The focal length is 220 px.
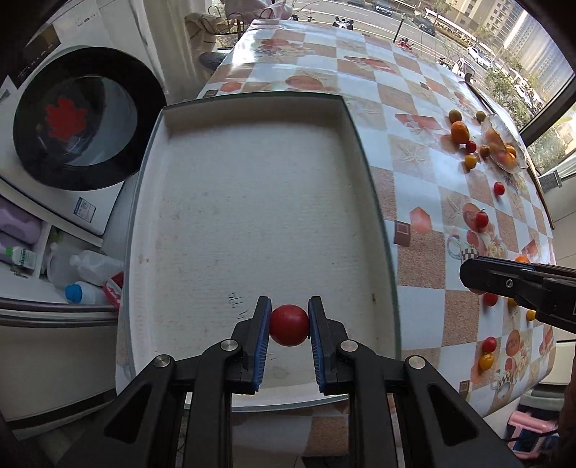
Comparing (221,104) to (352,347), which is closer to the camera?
(352,347)

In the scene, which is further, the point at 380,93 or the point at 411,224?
the point at 380,93

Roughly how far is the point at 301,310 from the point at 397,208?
0.532 feet

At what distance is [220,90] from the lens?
246 mm

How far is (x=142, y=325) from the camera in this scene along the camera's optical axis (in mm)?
147

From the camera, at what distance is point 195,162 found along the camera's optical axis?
0.676 feet

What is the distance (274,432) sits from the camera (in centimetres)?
14.4

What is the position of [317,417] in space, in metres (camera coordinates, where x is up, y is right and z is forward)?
(-0.149, 0.024, 0.150)

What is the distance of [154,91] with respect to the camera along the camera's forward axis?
34.3 cm

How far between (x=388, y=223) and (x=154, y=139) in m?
0.253

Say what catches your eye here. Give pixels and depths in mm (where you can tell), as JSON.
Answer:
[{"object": "white tray", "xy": [251, 201], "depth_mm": 197}, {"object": "washing machine", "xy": [79, 119]}, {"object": "red tomato", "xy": [288, 325], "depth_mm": 108}]

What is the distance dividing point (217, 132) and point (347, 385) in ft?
0.836

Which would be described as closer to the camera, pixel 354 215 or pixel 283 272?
pixel 283 272

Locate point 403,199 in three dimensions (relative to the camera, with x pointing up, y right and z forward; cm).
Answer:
(5.1, 12.3, 21.6)

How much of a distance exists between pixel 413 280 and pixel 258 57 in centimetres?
40.5

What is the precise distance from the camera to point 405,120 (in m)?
0.253

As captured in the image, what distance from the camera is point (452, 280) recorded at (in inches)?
7.71

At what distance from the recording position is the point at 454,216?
8.53 inches
